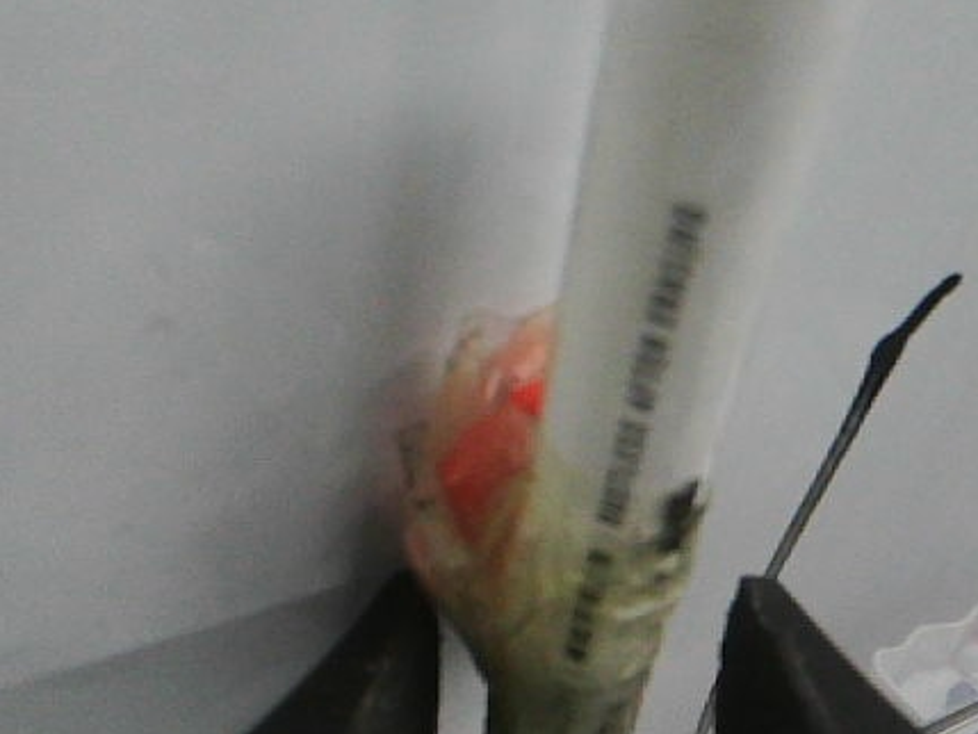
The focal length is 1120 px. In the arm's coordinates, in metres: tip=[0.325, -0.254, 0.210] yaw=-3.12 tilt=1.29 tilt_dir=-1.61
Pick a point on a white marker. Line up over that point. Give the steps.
White marker: pixel (696, 240)
Going straight down, the gripper lands at: (579, 652)
Gap right in the picture ≈ -0.006 m (measured parallel to the ground, though from here the point appears right of the landing spot)
Gap up in the picture ≈ -0.007 m (measured parallel to the ground, though from here the point appears above the landing spot)
Picture right, in the arm's axes = (cos(yaw), sin(yaw)) = (cos(-3.12), sin(-3.12)) = (-1.000, -0.022)
Picture up, in the arm's axes = (-sin(yaw), cos(yaw)) = (0.022, -1.000)
Move = gap right * picture right + gap up * picture up = -0.006 * (-1.000, -0.022) + (-0.007) * (0.022, -1.000) = (0.006, 0.007) m
New position = tip + move = (0.325, -0.254) + (0.006, 0.007) = (0.331, -0.247) m
Distance to move = sqrt(0.006^2 + 0.007^2) = 0.009 m
Lined up already (within 0.02 m)? 0.009 < 0.02, so yes
